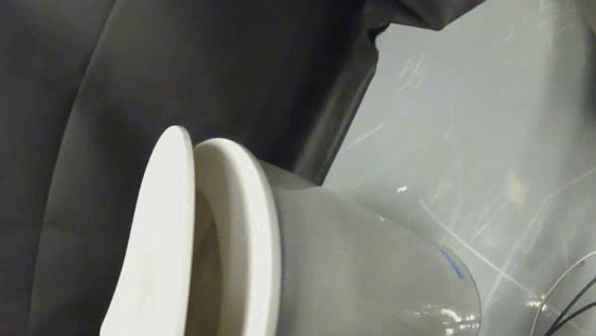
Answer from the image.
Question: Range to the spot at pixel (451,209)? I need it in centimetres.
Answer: 52.6 centimetres.

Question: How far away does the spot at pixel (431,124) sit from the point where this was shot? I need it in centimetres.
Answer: 63.2 centimetres.

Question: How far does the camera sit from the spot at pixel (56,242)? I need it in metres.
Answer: 0.589 metres.

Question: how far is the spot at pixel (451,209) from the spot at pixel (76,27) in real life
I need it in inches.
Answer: 29.8 inches.

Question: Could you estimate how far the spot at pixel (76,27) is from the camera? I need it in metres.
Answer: 0.525 metres.

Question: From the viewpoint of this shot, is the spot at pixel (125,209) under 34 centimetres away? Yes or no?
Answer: No.

